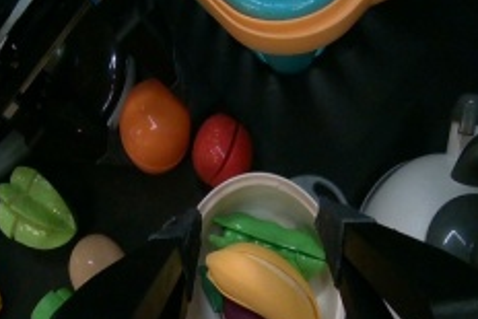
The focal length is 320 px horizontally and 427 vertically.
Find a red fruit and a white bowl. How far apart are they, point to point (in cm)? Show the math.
Red fruit: pixel (221, 151), depth ~ 26.0 cm
White bowl: pixel (260, 194), depth ~ 24.6 cm
Offset in the image plane ~ 4.0 cm
Depth offset = 26.0 - 24.6 = 1.4 cm
Straight-line distance = sqrt(offset in the image plane**2 + depth offset**2) = sqrt(4.0**2 + 1.4**2) = 4.2 cm
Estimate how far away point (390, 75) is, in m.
0.273
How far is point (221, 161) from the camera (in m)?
0.260
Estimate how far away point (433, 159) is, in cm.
22.3
